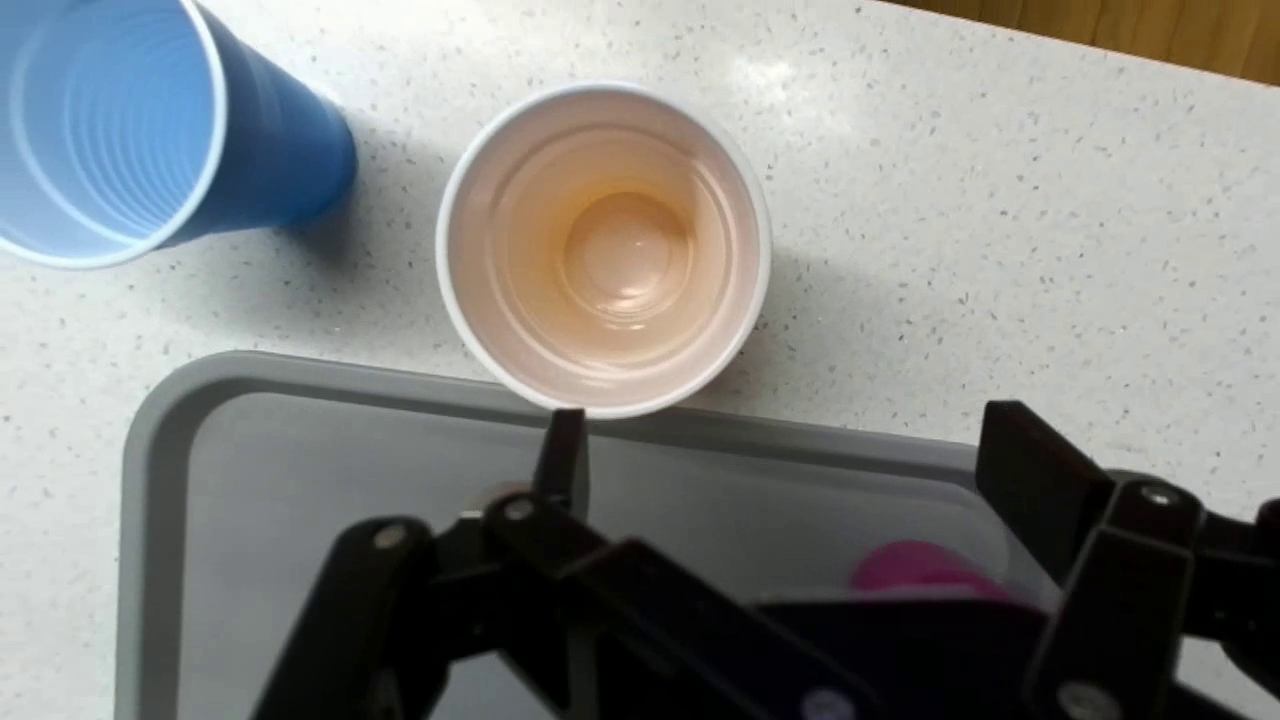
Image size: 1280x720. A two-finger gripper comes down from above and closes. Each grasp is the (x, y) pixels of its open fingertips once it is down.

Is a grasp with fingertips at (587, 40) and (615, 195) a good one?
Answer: Yes

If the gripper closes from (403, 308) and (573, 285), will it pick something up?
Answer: Yes

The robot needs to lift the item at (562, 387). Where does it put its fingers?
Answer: [[652, 253], [829, 244]]

